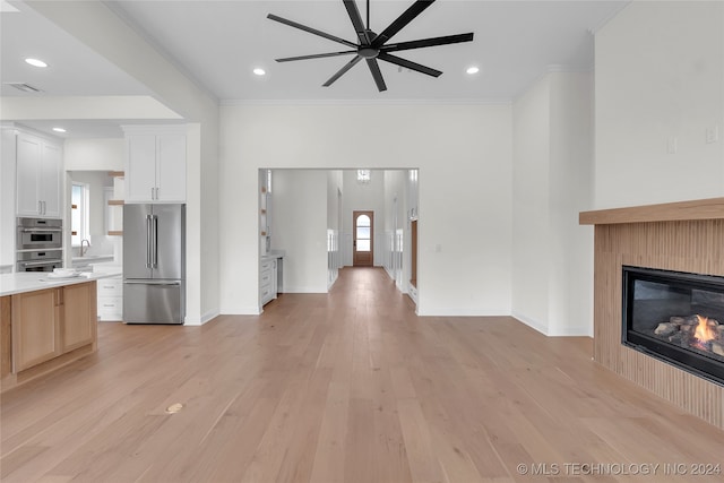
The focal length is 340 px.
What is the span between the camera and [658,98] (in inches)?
106

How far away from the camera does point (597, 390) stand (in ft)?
9.11

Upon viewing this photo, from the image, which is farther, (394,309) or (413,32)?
(394,309)

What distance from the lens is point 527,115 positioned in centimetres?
482

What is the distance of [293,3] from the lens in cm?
314

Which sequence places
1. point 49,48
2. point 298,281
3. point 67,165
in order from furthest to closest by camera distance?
point 298,281 → point 67,165 → point 49,48

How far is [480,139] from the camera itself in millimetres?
5305

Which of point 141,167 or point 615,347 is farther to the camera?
point 141,167

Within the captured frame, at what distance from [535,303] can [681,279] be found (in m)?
2.19

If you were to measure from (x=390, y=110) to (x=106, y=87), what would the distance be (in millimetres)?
3630

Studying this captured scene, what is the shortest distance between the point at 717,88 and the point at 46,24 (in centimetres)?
479

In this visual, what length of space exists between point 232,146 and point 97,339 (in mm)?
3185

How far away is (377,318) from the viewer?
527cm

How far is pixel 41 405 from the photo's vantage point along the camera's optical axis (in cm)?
254

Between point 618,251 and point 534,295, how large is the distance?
1674mm

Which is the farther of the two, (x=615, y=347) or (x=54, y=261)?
(x=54, y=261)

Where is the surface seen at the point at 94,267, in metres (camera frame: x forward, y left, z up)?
(5.09, 4.00, -0.39)

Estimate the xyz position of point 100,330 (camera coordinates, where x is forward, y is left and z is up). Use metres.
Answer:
(4.56, 3.51, -1.20)

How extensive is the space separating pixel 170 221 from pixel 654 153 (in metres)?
5.47

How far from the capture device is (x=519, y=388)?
2820mm

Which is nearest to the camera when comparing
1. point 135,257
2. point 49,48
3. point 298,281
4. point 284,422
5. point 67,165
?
point 284,422

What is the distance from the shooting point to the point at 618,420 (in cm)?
232

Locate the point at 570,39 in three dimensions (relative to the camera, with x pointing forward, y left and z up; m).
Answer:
(3.71, -2.27, 2.21)
